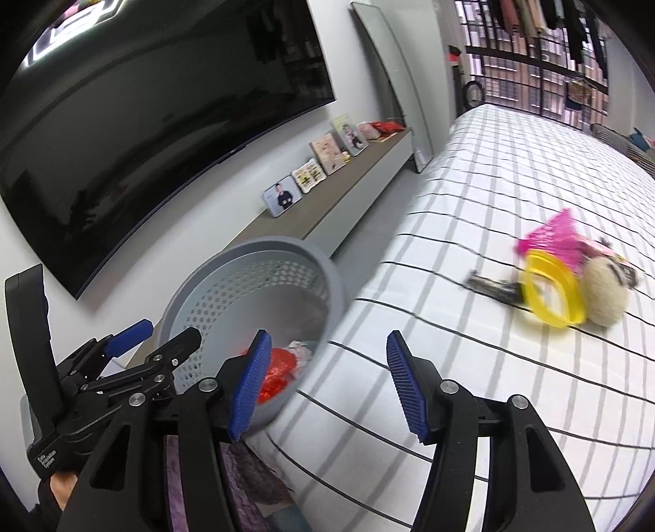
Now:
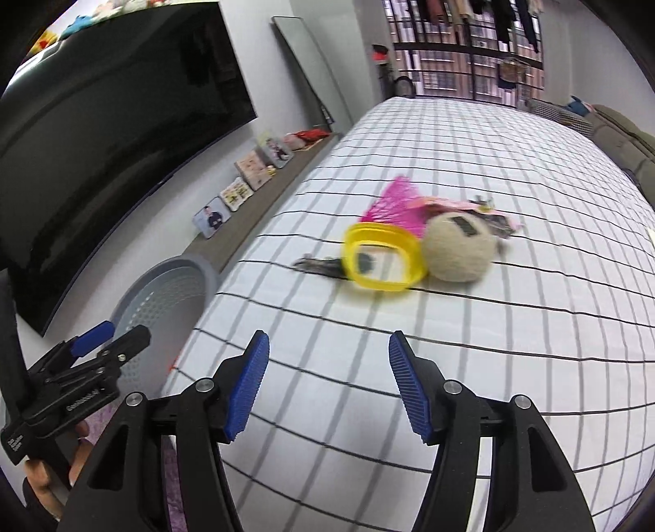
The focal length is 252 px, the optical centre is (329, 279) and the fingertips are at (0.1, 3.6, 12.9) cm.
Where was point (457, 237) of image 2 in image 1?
[614, 286]
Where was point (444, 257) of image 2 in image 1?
[604, 304]
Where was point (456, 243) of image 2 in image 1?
[614, 292]
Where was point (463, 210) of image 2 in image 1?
[606, 256]
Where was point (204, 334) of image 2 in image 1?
[352, 354]
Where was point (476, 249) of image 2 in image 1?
[623, 299]
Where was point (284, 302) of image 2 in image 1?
[459, 325]
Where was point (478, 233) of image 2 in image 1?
[623, 284]
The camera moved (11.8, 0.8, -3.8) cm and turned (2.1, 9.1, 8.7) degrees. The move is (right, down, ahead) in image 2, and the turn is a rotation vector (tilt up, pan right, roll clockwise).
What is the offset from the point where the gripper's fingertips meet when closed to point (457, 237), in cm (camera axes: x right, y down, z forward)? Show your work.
Match in image 1: (614, 286)
Lens distortion: too large to triangulate
Estimated depth ≈ 17.8 cm
Right of the camera ≈ 10.1 cm
Down from the camera ≈ -3.2 cm
From the fingertips = (right, down, depth) − fingertips = (10.1, -3.2, 17.8) − (0.1, 3.6, 12.9) = (10.0, -6.8, 4.9) cm
Between the fingers? no
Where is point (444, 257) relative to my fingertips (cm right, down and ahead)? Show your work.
Match in image 1: (604, 304)
Lens distortion: too large to triangulate
Estimated depth ≈ 18.0 cm
Right of the camera ≈ 8.9 cm
Down from the camera ≈ -1.6 cm
From the fingertips = (right, down, depth) − fingertips = (8.9, -1.6, 18.0) − (0.1, 3.6, 12.9) = (8.8, -5.2, 5.1) cm
Between the fingers? no
